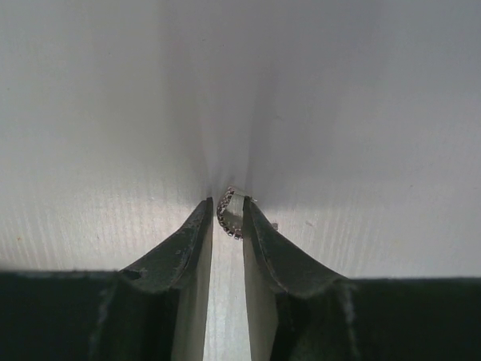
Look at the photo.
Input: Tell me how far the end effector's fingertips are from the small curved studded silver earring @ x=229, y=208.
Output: Approximately 3 mm
